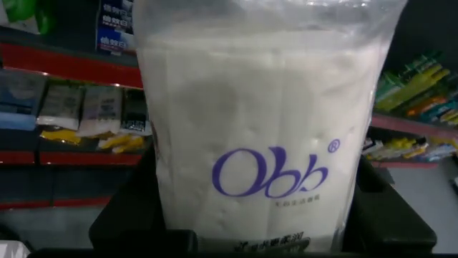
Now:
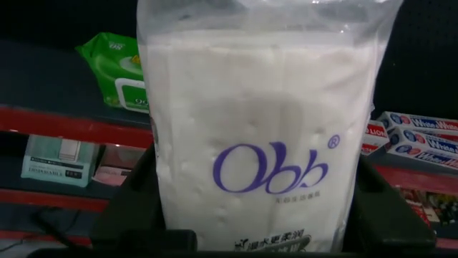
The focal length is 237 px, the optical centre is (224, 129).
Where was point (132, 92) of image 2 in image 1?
out of view
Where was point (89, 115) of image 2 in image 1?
out of view
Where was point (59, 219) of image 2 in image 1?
out of view
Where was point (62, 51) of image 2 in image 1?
out of view
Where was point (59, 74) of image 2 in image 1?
out of view
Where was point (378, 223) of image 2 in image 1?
on the gripper
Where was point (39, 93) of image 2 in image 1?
out of view
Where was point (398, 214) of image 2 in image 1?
on the gripper
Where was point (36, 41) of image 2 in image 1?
out of view
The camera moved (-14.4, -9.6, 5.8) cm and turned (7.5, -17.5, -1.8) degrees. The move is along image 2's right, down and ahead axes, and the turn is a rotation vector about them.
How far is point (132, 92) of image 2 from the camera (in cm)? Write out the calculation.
In image 1: out of view, so can't triangulate
Estimated depth ≈ 32.7 cm
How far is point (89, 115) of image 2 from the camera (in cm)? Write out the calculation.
In image 1: out of view, so can't triangulate
Estimated depth ≈ 36.6 cm
